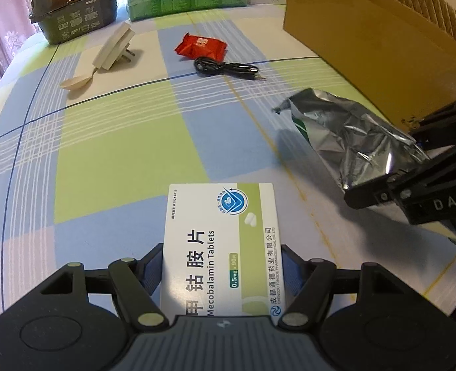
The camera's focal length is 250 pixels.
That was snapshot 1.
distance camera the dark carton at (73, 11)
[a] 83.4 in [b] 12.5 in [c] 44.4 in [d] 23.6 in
[b] 12.5 in
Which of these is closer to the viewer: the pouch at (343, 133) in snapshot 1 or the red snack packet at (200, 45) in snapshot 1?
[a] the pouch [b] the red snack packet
[a] the pouch
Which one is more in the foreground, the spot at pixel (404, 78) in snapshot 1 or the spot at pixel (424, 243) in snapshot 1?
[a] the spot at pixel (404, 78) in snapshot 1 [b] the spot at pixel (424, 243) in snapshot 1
[b] the spot at pixel (424, 243) in snapshot 1
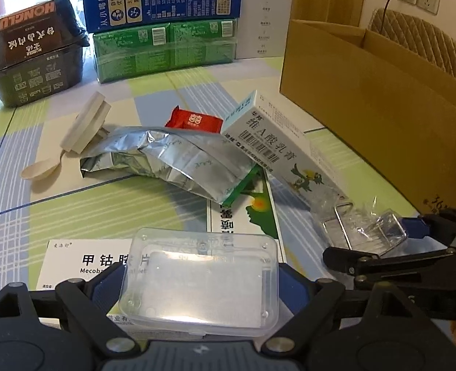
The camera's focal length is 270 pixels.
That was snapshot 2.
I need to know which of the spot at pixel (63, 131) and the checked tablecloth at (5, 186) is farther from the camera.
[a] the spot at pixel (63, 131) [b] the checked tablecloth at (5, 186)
[a] the spot at pixel (63, 131)
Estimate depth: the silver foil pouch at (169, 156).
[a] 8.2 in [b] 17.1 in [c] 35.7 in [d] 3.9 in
[a] 8.2 in
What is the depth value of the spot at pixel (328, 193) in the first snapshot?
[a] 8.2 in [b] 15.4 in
[a] 8.2 in
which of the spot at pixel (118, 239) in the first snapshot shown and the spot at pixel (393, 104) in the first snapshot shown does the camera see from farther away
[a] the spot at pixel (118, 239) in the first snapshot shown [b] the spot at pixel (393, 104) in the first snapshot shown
[b] the spot at pixel (393, 104) in the first snapshot shown
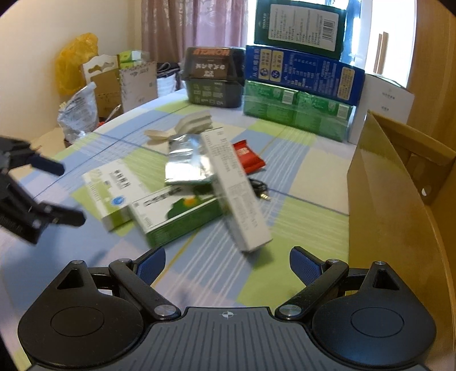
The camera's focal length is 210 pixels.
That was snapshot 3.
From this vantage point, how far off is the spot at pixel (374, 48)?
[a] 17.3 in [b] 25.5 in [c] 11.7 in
[b] 25.5 in
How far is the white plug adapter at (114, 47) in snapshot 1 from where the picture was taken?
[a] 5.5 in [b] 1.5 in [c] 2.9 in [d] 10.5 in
[d] 10.5 in
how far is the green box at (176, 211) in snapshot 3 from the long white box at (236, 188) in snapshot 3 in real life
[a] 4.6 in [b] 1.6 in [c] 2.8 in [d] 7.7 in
[c] 2.8 in
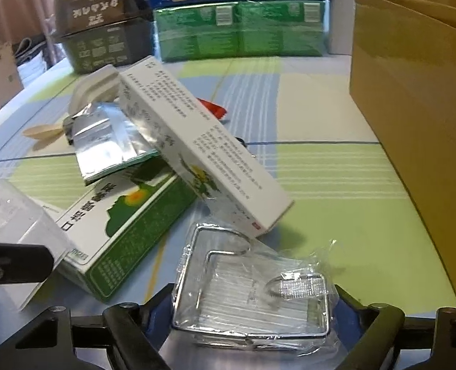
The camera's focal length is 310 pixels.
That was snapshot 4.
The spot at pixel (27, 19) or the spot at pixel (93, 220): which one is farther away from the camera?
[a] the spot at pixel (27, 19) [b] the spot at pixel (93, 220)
[a] the spot at pixel (27, 19)
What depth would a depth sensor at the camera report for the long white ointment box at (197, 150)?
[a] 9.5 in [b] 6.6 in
[b] 6.6 in
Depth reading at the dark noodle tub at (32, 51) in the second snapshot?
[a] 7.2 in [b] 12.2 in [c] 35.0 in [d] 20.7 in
[b] 12.2 in
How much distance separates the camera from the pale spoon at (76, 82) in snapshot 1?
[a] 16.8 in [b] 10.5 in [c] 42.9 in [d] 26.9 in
[b] 10.5 in
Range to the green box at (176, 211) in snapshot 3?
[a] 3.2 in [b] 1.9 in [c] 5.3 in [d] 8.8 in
[d] 8.8 in
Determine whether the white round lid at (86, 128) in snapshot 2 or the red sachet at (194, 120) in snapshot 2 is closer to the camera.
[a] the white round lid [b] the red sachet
[a] the white round lid
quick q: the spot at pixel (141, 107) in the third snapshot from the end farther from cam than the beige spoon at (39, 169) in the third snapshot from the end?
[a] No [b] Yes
[b] Yes
